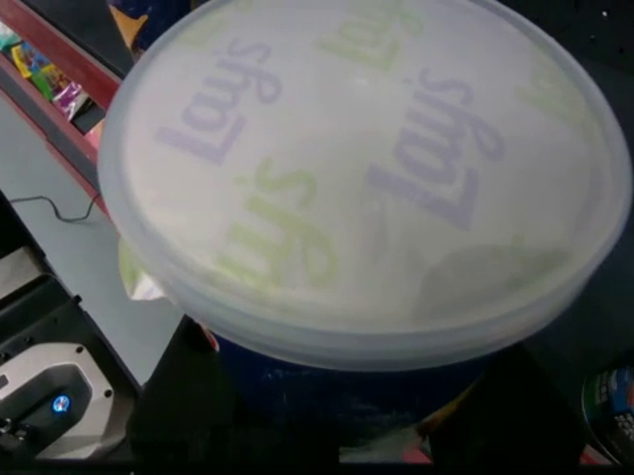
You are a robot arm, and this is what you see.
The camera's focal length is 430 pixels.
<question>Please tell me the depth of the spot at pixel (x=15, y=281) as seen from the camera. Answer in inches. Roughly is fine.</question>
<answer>18 in</answer>
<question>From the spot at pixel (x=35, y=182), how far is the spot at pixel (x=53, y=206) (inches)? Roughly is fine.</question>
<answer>6 in</answer>
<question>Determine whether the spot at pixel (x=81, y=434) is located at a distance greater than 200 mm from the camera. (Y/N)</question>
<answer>Y</answer>
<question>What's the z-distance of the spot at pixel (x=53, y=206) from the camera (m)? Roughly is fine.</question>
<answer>1.46 m</answer>
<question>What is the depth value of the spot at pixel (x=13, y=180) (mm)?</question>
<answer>1508 mm</answer>
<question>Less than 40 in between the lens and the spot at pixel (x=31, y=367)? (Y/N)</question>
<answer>Y</answer>
